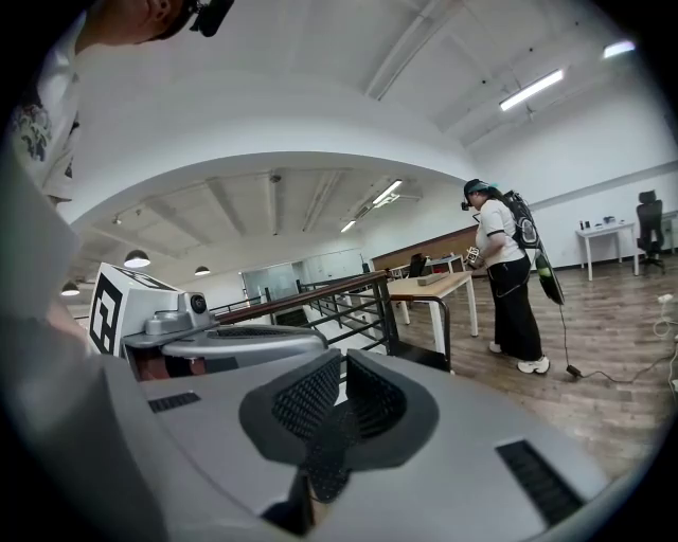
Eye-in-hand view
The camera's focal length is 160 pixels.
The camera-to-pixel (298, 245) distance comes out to 6.63 metres.
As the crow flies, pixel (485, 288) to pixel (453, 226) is 1.95 metres.
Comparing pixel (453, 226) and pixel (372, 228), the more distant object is pixel (372, 228).
